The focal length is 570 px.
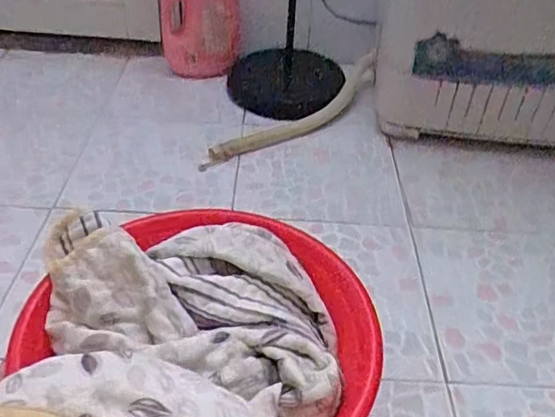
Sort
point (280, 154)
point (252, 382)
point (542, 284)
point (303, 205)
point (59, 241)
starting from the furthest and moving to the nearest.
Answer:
point (280, 154) > point (303, 205) > point (542, 284) > point (59, 241) > point (252, 382)

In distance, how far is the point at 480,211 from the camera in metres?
0.954

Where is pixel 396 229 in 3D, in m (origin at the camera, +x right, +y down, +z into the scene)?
(0.191, 0.033, 0.920)

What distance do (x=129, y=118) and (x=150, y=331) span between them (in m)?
0.535

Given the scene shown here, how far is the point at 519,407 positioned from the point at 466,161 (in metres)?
0.511

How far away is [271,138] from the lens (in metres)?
1.102

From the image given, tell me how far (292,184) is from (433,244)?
266 millimetres

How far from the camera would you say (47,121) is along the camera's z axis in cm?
103.6

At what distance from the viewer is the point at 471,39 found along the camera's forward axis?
975mm

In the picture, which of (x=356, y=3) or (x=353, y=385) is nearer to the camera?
(x=353, y=385)

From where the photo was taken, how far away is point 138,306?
600 millimetres

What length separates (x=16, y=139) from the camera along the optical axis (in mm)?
1012

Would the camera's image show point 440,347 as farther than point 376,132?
No

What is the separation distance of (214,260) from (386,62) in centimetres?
66.2

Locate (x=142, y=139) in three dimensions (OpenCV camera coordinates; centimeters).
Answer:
(-23.7, -12.1, 100.0)

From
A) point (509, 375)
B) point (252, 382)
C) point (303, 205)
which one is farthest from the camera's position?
point (303, 205)

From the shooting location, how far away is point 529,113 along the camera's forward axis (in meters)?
1.020

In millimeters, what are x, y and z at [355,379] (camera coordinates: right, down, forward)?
(77, 170, 567)

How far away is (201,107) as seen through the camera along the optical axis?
3.622 feet

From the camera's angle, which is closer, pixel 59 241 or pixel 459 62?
pixel 59 241

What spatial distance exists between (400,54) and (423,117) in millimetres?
129

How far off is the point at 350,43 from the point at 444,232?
427 mm

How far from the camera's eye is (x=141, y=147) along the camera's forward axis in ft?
3.267
